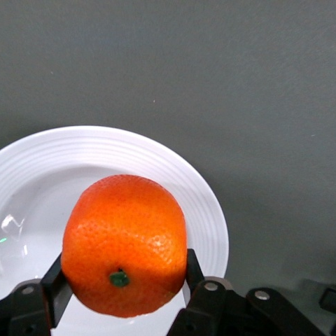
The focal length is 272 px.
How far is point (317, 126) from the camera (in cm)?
23.2
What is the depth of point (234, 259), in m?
0.270
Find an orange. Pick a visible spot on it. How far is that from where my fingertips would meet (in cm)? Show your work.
Where the fingertips would meet: at (128, 273), depth ≈ 16.4 cm
Orange: at (123, 253), depth ≈ 11.8 cm
Forward = object depth - fingertip depth = 11.8 - 16.4 = -4.6 cm
Right of the fingertips ≈ 0.1 cm
Down from the fingertips ≈ -2.6 cm
Straight-line distance = sqrt(forward^2 + right^2 + down^2) = sqrt((-4.6)^2 + 0.1^2 + (-2.6)^2) = 5.3 cm
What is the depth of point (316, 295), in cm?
29.1
